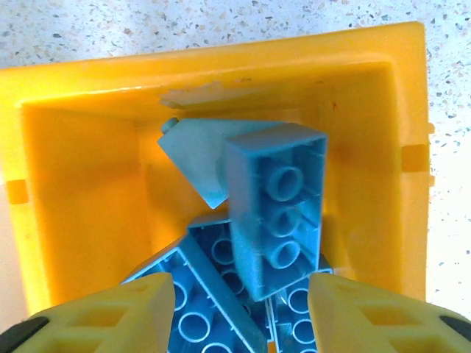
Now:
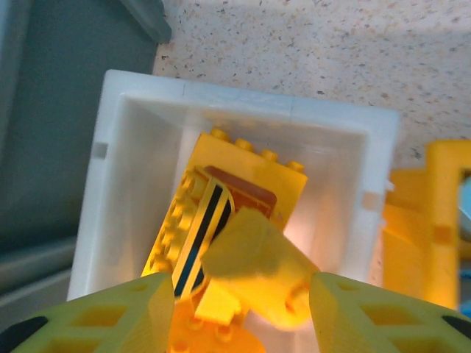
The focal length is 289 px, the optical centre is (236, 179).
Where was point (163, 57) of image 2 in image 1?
out of view
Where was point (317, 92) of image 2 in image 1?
[52, 35]
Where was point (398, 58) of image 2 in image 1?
out of view
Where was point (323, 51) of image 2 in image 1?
out of view
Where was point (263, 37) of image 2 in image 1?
out of view
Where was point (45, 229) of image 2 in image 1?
out of view
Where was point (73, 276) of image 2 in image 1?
out of view
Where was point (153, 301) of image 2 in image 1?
on the gripper
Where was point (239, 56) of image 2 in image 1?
out of view
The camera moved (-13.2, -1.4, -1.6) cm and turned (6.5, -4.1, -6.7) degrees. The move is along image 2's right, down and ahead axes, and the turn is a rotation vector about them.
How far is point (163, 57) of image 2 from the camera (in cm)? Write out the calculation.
Match in image 1: out of view, so can't triangulate
Estimated depth ≈ 20.1 cm
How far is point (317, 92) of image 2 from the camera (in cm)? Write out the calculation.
Match in image 1: (52, 35)
Lens distortion: small
Without the rotation = (52, 35) rotated by (-6.5, 4.1, 6.7) degrees = (102, 61)
Shift in x = 102 − 317 = -215 px
Pixels from centre = 102 − 236 = -134 px
Depth = (focal length × move right − pixels from centre × move ahead) ÷ shift = (289 × (-13.2) − (-134) × (-1.6)) ÷ (-215) = (-3814.8 − 214.4) ÷ (-215) = -4029.2 ÷ (-215) = 18.7 cm
